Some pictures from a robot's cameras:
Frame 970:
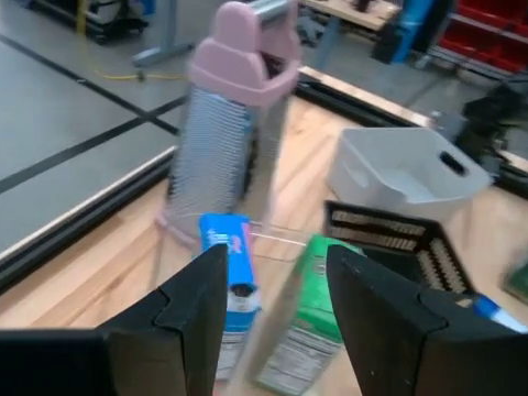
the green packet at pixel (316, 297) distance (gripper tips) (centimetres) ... 13.0
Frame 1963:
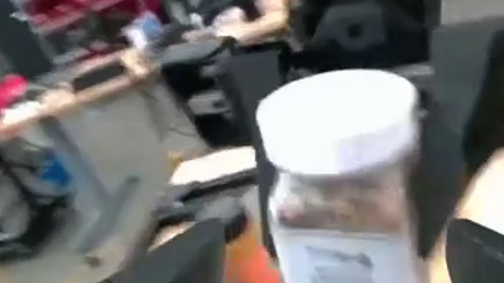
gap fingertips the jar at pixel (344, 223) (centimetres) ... 2.7
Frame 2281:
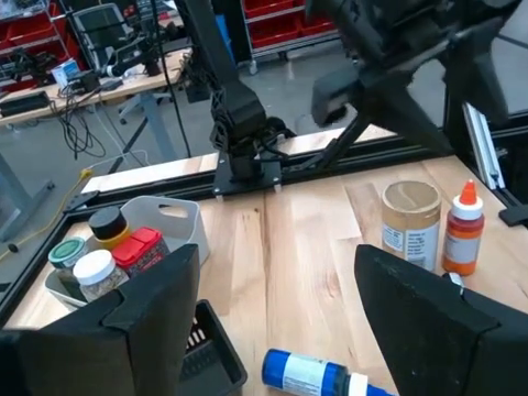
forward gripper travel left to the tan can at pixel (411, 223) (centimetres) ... 23.6
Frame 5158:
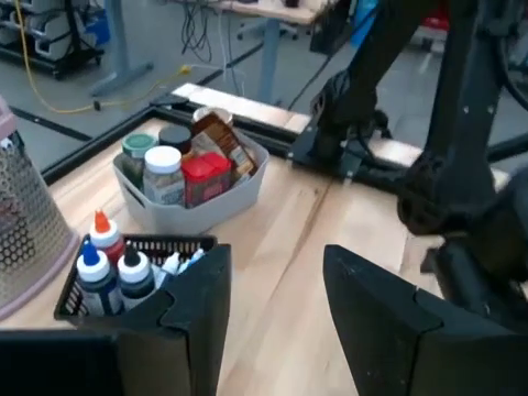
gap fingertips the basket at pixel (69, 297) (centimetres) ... 32.6
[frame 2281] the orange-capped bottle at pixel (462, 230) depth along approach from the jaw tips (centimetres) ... 24.6
